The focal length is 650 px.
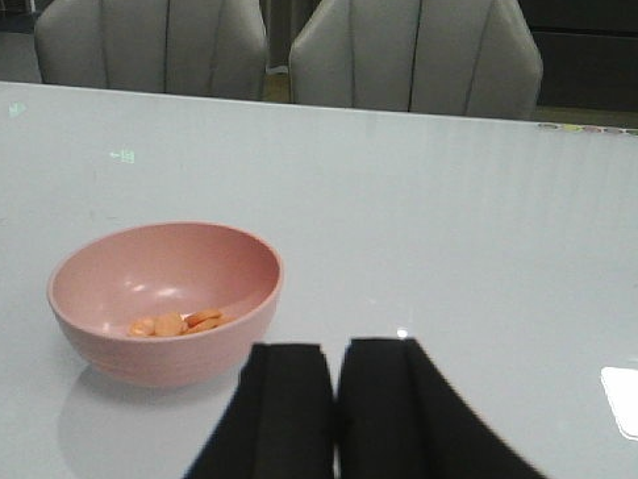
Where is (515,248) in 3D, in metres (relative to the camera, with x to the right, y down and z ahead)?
(0.168, 0.007, 0.556)

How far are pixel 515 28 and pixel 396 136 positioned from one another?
539 mm

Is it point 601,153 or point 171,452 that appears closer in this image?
point 171,452

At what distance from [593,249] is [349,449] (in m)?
0.524

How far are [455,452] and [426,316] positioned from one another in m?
0.381

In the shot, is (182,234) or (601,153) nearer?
(182,234)

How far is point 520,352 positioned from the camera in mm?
427

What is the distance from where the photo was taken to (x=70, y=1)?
52.06 inches

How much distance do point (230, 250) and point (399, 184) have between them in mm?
280

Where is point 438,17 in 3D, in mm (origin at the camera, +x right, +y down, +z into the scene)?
(238, -441, 1277)

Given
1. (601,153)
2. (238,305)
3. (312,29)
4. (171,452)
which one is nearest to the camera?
(171,452)

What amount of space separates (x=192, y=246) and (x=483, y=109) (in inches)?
36.69

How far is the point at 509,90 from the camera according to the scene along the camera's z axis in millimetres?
1199

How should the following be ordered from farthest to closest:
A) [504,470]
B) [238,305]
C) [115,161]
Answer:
[115,161] → [238,305] → [504,470]

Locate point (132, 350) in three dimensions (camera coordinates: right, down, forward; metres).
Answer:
(-0.094, 0.056, 0.330)

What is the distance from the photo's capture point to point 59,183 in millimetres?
636

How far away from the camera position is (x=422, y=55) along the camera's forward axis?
4.263 ft

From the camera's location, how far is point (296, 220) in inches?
23.03

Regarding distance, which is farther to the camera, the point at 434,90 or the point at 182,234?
the point at 434,90

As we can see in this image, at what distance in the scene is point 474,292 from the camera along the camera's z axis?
48.9 centimetres

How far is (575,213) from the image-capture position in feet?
2.047

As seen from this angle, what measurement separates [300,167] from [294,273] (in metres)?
0.221

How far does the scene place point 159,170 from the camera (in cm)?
67.9
